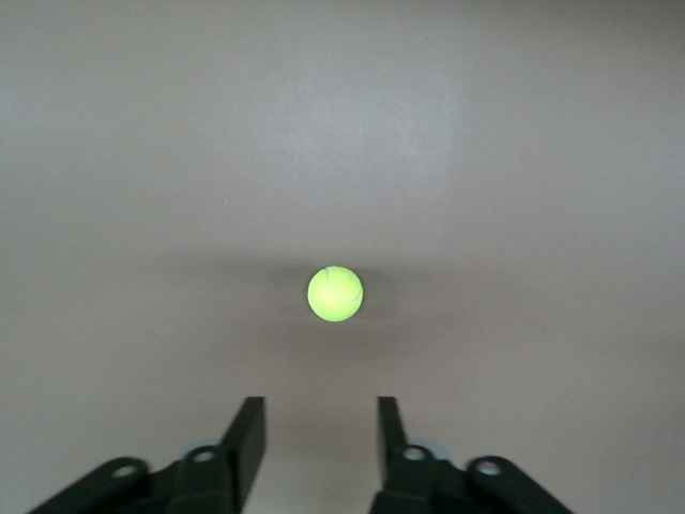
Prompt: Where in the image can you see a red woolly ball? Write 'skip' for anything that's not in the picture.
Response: skip

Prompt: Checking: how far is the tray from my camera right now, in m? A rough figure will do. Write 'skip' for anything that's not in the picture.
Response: skip

